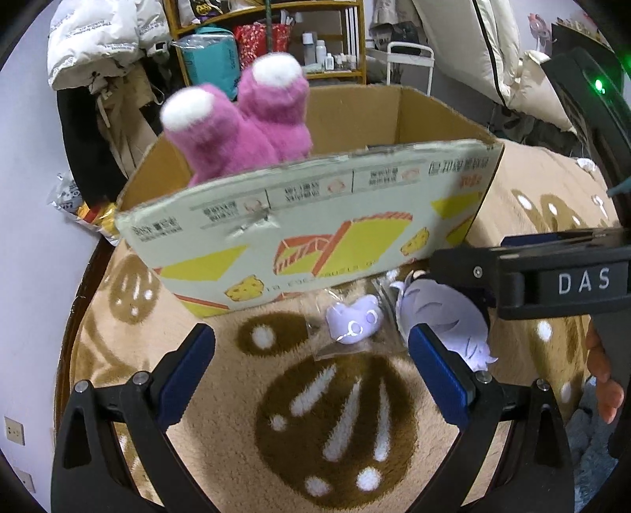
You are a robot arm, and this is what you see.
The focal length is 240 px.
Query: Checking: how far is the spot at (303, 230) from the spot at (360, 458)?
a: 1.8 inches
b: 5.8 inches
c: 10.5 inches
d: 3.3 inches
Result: b
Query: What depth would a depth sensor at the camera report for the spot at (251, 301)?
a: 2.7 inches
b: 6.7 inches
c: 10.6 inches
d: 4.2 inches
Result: b
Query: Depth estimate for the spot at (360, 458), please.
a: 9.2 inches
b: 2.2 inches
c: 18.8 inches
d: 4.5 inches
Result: d
